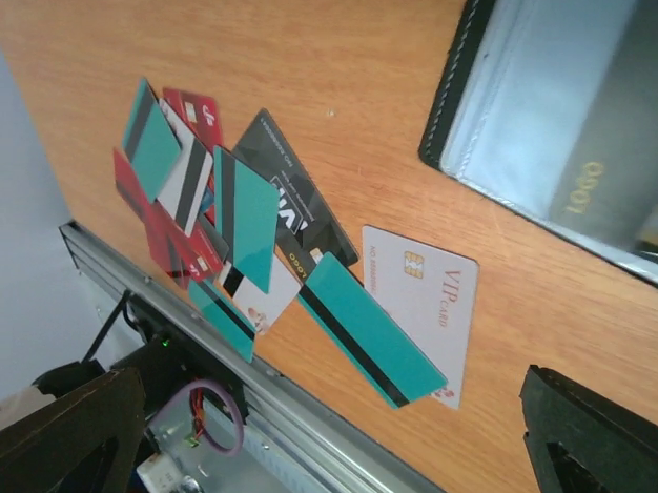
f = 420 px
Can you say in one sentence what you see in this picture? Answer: Several teal, red, white and black cards are scattered on a wooden surface, with a dark-edged holder with clear sleeves at the upper right and two dark gripper fingers at the bottom.
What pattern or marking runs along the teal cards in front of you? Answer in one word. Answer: Stripe
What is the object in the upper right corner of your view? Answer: A dark-edged holder with clear sleeves
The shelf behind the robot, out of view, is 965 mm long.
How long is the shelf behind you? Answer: 965 mm
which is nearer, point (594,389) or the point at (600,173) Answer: the point at (600,173)
